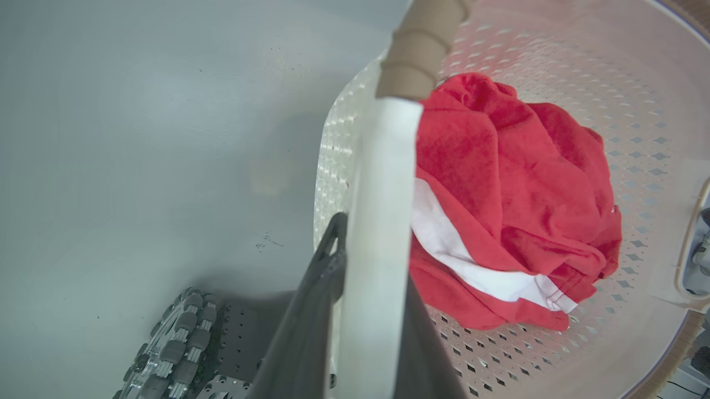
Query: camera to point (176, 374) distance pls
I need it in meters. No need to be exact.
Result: 0.27
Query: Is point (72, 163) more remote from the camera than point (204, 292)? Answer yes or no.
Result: no
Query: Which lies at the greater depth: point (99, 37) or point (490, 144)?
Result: point (99, 37)
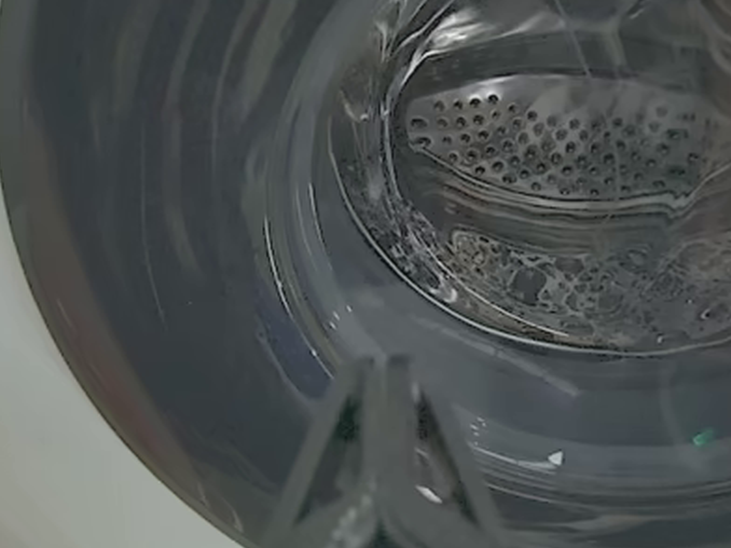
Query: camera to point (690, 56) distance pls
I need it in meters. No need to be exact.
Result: 0.38
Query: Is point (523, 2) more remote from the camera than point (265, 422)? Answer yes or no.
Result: no
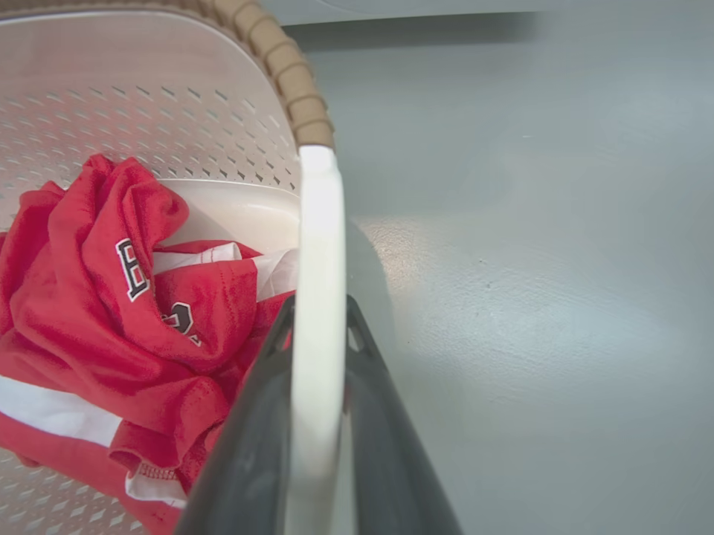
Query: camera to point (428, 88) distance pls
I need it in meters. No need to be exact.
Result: 0.25
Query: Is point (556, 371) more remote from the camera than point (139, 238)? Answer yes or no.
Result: yes
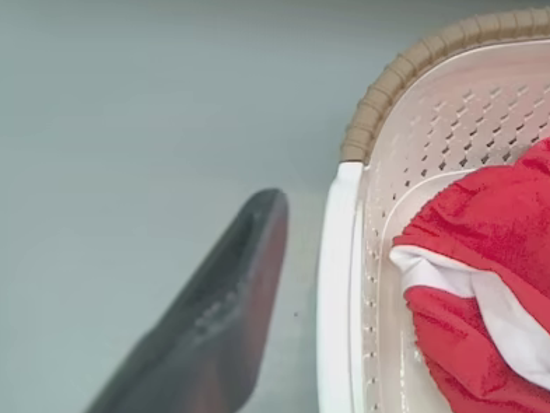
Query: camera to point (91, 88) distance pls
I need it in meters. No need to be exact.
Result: 0.41
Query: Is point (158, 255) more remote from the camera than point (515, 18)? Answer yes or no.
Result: yes
